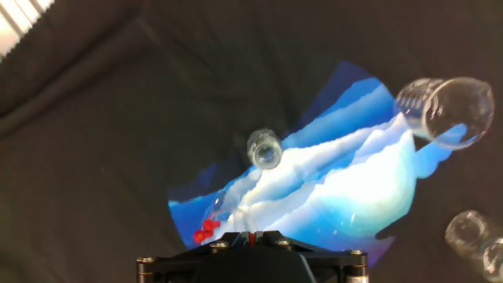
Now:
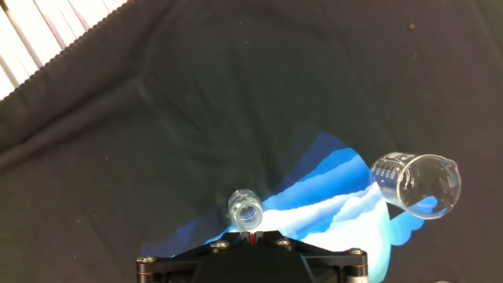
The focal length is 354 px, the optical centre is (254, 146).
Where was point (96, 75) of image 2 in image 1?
[99, 17]
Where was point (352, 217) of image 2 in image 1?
[375, 151]
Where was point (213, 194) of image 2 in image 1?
[231, 135]
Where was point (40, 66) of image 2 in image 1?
[41, 12]
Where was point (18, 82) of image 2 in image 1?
[22, 32]
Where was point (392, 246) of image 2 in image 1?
[417, 179]
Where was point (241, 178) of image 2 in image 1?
[258, 117]
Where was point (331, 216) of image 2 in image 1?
[353, 152]
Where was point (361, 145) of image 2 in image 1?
[384, 73]
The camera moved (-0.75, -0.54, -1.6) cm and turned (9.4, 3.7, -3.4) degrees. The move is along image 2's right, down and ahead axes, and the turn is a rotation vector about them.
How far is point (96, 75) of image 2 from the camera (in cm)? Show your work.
Same point in image 1: (99, 17)
Lens distortion: small
Corrected for the turn = (99, 17) rotated by (-9.4, -3.7, 3.4) degrees = (85, 68)
Disparity in x = 85 - 96 = -11 px
Pixels from centre = 85 - 254 = -169 px
Depth = (focal length * move right - pixels from centre * move ahead) / disparity = (354 * (-0.75) - (-169) * (-1.6)) / (-11) = (-265.5 - 270.4) / (-11) = -535.9 / (-11) = 48.7 cm
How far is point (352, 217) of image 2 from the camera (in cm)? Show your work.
Same point in image 1: (375, 151)
Lens distortion: small
Corrected for the turn = (375, 151) rotated by (-9.4, -3.7, 3.4) degrees = (350, 216)
Disparity in x = 350 - 352 = -2 px, too small to triangulate
Estimated depth ≈ 53.1 cm
